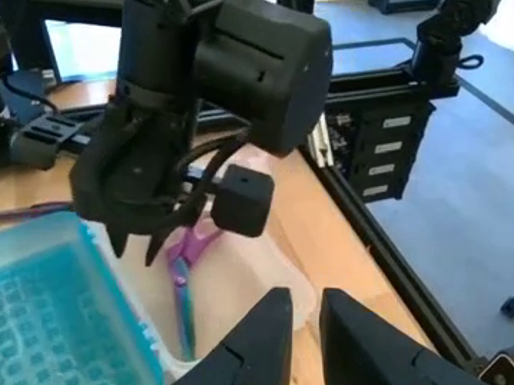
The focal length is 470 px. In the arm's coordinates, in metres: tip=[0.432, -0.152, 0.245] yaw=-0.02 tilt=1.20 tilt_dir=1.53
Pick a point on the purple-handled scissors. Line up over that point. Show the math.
Purple-handled scissors: pixel (183, 254)
Where the gripper would land: below the image
Error right in the image ≈ -0.074 m
Error up in the image ≈ 0.250 m
Image right, in the arm's axes = (cos(yaw), sin(yaw)) = (cos(-0.02), sin(-0.02)) = (1.000, -0.020)
Image up, in the arm's axes = (-sin(yaw), cos(yaw)) = (0.020, 1.000)
Move = error right * image right + error up * image up = -0.074 * (1.000, -0.020) + 0.250 * (0.020, 1.000) = (-0.069, 0.251) m
New position = tip + move = (0.432, -0.152) + (-0.069, 0.251) = (0.363, 0.099) m
Distance to move = sqrt((-0.069)^2 + 0.251^2) = 0.260 m
Lined up already (within 0.02 m)? 0.260 >= 0.02, so no
